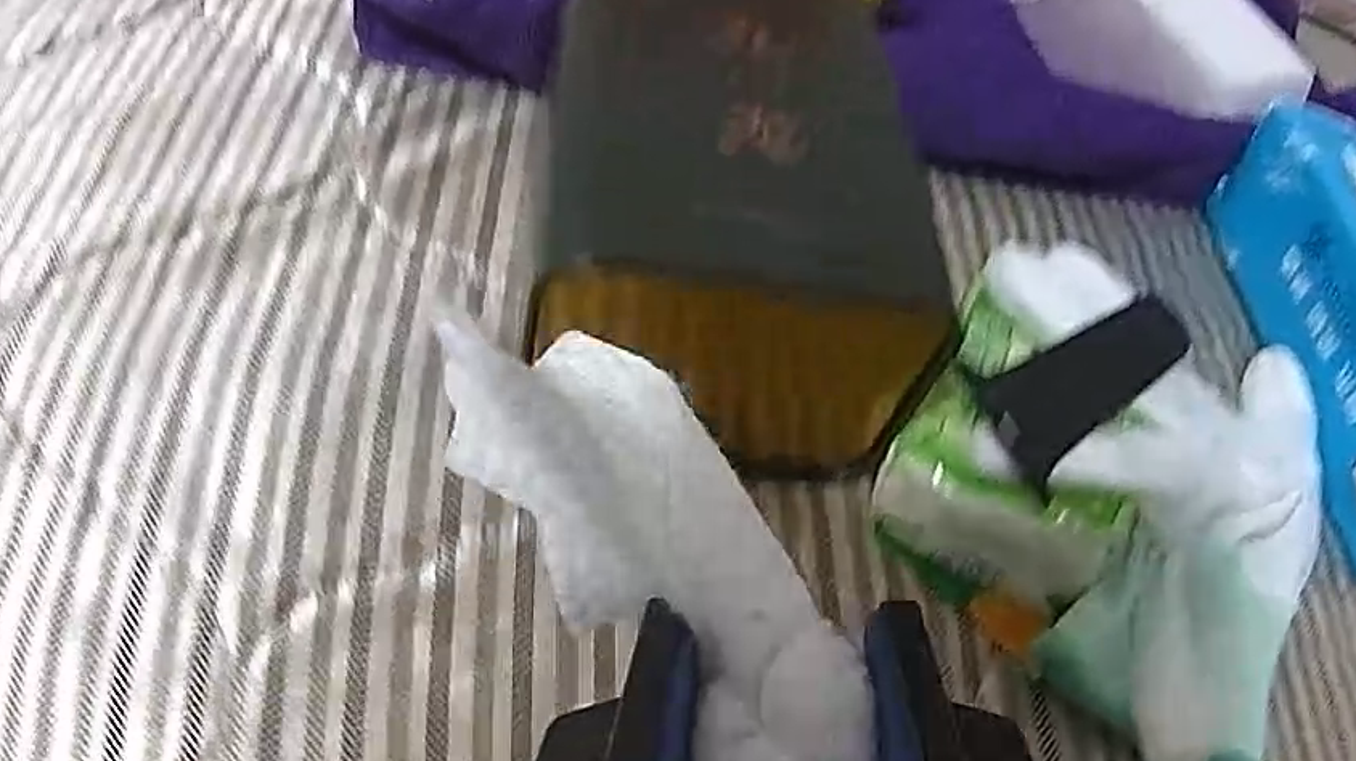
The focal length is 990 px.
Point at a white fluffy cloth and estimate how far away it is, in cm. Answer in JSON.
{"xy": [633, 484], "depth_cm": 13.8}
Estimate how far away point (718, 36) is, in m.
0.207
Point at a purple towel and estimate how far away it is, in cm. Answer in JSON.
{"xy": [956, 18], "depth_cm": 35.9}
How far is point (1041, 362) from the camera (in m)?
0.202
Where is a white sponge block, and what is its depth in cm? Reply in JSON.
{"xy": [1212, 36], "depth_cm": 35.4}
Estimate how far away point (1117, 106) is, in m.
0.294
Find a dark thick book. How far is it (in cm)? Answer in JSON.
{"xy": [738, 180], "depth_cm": 18.0}
